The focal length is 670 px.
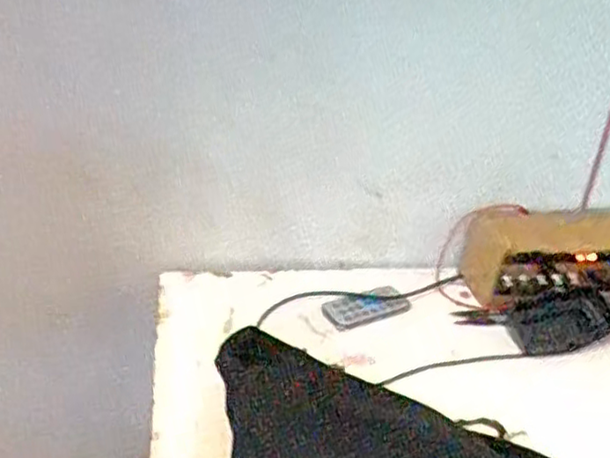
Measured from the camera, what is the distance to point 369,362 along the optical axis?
588mm

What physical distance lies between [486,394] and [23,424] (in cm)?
35.4

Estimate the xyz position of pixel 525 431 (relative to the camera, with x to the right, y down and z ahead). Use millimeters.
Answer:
(168, 155, 515)

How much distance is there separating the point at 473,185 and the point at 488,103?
0.311 ft

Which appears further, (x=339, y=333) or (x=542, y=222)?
(x=542, y=222)

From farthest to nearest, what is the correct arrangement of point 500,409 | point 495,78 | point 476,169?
point 476,169 → point 495,78 → point 500,409

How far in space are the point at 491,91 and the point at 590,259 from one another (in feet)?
0.649

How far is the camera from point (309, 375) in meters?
0.491

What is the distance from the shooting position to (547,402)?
544 mm

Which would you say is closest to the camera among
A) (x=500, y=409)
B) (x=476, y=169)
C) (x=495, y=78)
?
(x=500, y=409)

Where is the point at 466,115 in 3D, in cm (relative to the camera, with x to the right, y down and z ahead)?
(14.8, -10.4, 61.7)

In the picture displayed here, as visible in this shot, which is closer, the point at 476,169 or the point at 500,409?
the point at 500,409

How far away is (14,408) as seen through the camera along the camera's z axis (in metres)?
0.397

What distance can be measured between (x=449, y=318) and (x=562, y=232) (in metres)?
0.152

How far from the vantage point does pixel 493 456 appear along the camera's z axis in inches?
17.02

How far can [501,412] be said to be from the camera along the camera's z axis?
536 millimetres

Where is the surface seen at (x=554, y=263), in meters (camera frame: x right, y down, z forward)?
(0.242, 0.034, 0.655)

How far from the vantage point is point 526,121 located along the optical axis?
0.640 meters

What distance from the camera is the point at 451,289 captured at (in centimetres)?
66.6

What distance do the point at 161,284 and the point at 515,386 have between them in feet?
1.103

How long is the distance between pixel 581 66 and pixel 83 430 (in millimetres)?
518

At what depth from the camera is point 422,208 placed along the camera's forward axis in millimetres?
686

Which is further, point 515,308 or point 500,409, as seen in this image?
point 515,308
